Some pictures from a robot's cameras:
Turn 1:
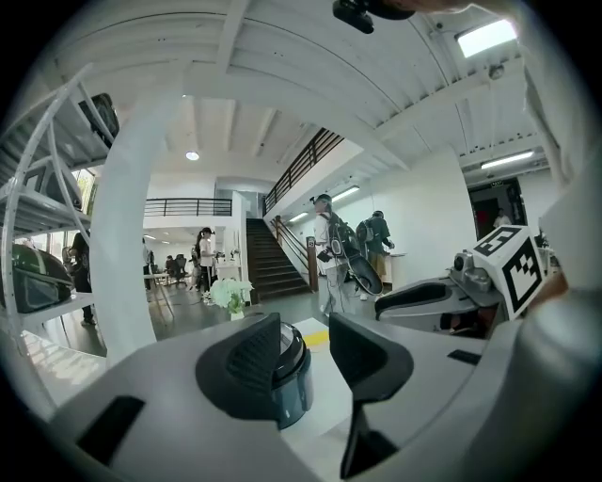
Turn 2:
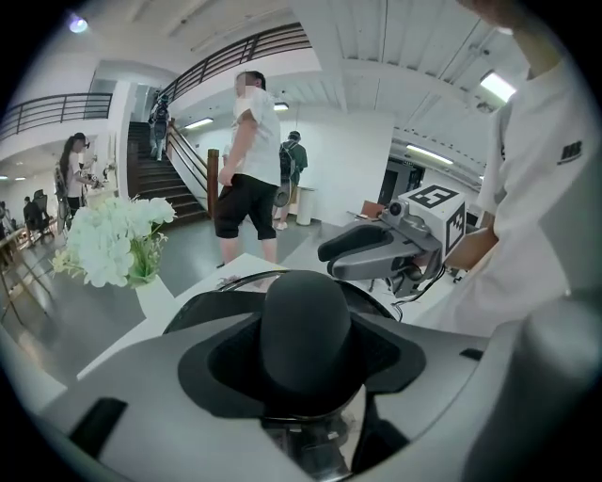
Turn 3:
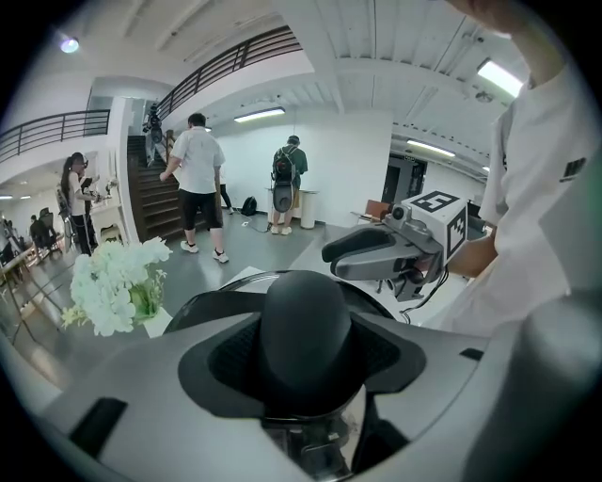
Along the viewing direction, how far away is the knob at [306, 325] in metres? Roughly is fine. Approximately 0.1 metres
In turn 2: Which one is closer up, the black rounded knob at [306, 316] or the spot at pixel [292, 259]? The black rounded knob at [306, 316]
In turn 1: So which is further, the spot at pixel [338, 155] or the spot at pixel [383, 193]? The spot at pixel [383, 193]
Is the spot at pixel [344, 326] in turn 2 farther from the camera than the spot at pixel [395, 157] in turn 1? No
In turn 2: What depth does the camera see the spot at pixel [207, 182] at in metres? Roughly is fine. Approximately 2.2 metres
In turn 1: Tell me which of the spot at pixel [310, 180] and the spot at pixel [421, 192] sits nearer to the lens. The spot at pixel [421, 192]
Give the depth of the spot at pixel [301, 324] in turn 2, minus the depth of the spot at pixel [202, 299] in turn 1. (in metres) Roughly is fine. -2.6 metres
